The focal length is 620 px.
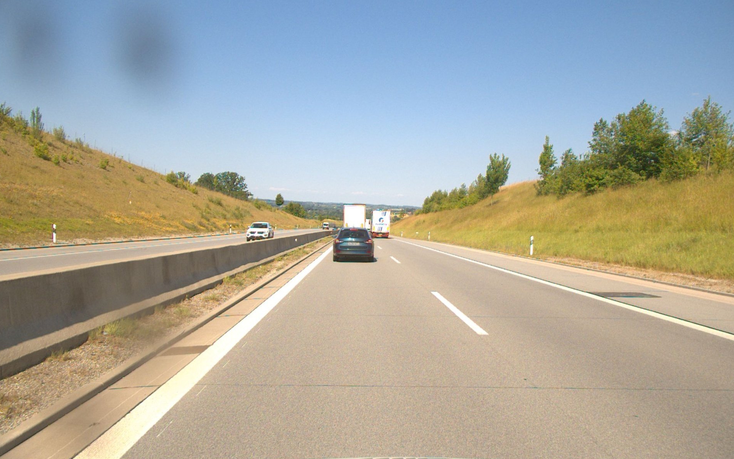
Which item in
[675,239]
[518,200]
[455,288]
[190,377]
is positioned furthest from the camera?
[518,200]

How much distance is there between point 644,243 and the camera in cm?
2596

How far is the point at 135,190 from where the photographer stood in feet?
255

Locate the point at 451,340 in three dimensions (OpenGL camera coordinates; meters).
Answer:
(1.14, -1.44, -8.47)

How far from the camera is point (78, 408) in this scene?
17.6 feet

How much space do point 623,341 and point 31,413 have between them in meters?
7.20

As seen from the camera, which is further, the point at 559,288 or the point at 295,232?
the point at 295,232

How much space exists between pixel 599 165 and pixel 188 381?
4943 cm

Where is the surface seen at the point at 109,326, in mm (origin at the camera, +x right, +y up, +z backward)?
(-3311, -1187, -8041)

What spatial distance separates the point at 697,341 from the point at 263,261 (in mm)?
16017

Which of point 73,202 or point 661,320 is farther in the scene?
point 73,202

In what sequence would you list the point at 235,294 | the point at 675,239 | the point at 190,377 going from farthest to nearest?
the point at 675,239 → the point at 235,294 → the point at 190,377

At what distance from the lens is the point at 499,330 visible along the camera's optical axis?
373 inches

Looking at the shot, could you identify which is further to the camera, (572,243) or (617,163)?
(617,163)

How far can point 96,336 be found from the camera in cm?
770

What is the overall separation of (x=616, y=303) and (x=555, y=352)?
19.8ft

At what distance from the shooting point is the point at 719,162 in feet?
109

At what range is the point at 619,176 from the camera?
45918mm

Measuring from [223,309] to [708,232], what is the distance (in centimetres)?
1932

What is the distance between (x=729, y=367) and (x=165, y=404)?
604 centimetres

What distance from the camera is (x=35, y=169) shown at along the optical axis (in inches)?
2175

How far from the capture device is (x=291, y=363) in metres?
6.94

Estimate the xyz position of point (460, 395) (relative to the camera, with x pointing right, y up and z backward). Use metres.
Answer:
(0.86, -1.46, -5.72)
